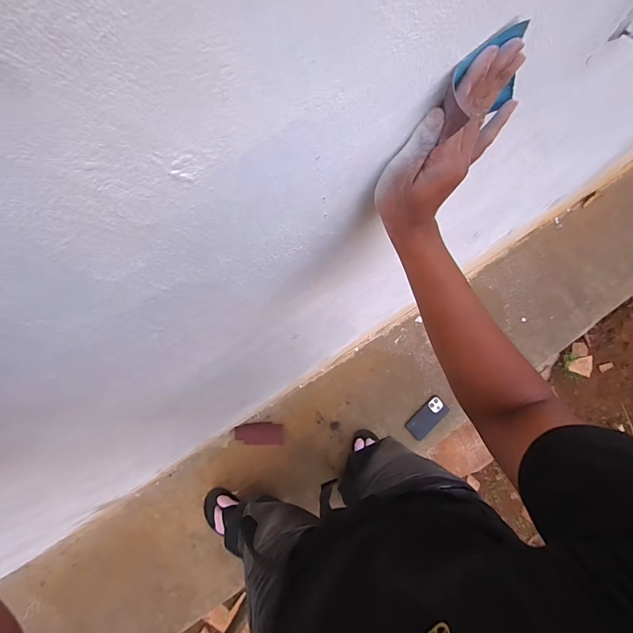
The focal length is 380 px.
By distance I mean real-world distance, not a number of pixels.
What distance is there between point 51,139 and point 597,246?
202.5 cm

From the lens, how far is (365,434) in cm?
145.3

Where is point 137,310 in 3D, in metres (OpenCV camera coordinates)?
(-0.141, -0.006, 0.319)

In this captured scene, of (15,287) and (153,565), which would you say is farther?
(153,565)

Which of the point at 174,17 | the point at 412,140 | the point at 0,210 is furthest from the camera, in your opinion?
the point at 412,140

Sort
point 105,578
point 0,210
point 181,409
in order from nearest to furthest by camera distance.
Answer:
point 0,210
point 181,409
point 105,578

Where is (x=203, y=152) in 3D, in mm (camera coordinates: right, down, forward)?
(-61, -90, 208)

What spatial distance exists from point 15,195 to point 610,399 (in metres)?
2.33

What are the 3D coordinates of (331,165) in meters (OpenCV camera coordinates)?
(0.012, -0.118, 0.289)

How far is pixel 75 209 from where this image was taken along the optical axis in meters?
0.20

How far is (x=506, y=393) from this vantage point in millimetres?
398

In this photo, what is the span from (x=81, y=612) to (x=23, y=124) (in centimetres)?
184.1

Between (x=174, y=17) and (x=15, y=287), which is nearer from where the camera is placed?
(x=174, y=17)

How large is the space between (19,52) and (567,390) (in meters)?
2.25

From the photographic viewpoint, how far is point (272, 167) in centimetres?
25.3

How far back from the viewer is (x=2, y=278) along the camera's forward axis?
21.4 centimetres

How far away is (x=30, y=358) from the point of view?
0.29m

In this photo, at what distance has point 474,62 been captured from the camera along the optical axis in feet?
0.85

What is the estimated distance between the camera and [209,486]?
145.9cm

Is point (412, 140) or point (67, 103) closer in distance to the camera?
point (67, 103)

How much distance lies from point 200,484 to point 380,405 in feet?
2.31

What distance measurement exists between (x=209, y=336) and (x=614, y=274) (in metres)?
1.83

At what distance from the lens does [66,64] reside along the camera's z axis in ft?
0.45
